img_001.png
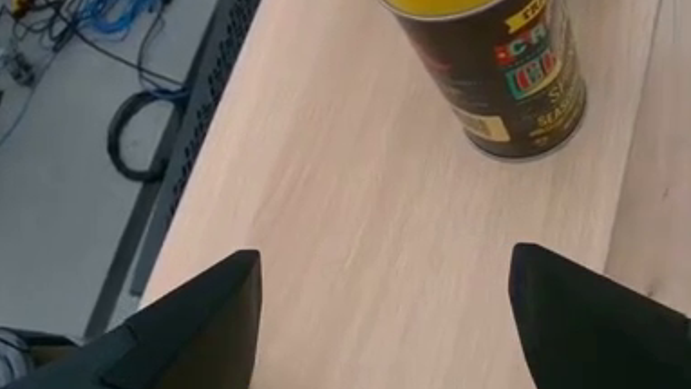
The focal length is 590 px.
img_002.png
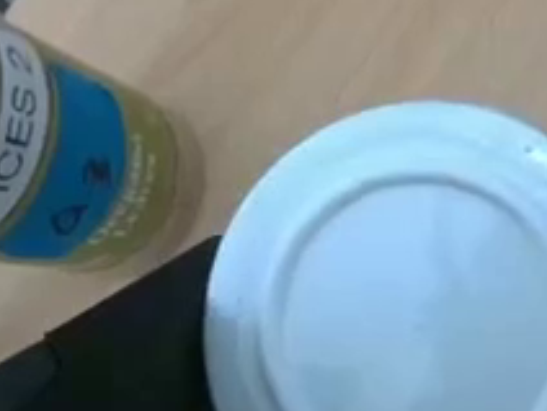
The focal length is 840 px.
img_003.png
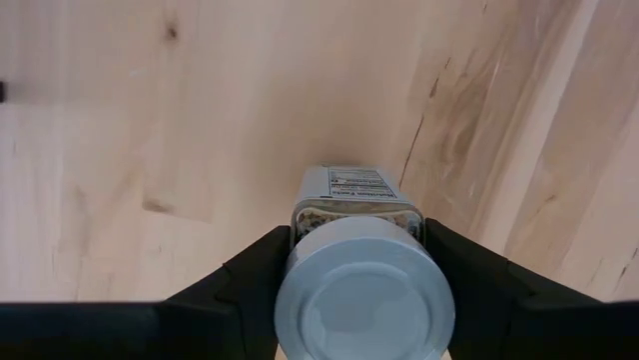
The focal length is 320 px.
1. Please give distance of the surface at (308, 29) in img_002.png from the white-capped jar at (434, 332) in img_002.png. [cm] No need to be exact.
14
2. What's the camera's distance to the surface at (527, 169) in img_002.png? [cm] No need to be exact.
8
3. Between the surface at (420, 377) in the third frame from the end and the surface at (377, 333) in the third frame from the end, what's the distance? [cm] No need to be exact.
2
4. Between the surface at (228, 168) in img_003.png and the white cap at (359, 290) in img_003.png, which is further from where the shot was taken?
surface at (228, 168) in img_003.png
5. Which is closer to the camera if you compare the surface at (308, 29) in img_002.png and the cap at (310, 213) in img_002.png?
cap at (310, 213) in img_002.png
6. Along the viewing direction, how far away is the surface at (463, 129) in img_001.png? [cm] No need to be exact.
23
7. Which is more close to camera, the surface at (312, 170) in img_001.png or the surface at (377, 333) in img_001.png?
surface at (377, 333) in img_001.png
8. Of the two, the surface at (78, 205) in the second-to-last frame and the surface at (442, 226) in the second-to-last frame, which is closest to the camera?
surface at (442, 226) in the second-to-last frame
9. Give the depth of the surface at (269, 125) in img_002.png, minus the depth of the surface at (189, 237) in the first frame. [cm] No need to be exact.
-8
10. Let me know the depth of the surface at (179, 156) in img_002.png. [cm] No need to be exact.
21
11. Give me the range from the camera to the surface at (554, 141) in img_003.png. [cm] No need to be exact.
19
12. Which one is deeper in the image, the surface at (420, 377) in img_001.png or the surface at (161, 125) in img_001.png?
surface at (161, 125) in img_001.png
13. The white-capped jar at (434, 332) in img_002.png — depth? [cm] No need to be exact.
8
